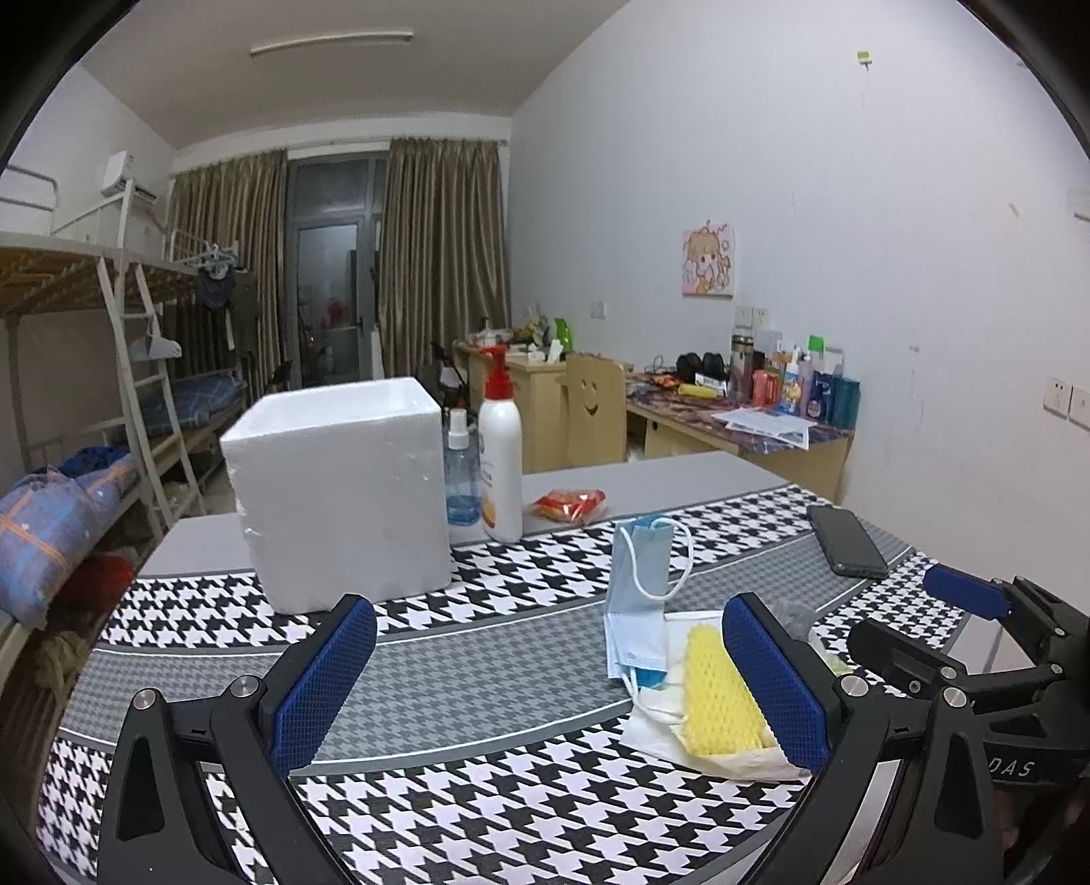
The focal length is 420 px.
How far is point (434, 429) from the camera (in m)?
0.301
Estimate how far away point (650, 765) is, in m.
0.195
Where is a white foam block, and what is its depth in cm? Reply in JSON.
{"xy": [334, 474], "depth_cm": 27.8}
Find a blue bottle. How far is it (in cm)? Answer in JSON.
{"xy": [460, 459], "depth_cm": 44.8}
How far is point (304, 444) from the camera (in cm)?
26.1
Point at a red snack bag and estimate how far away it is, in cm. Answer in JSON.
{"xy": [565, 505], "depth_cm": 47.7}
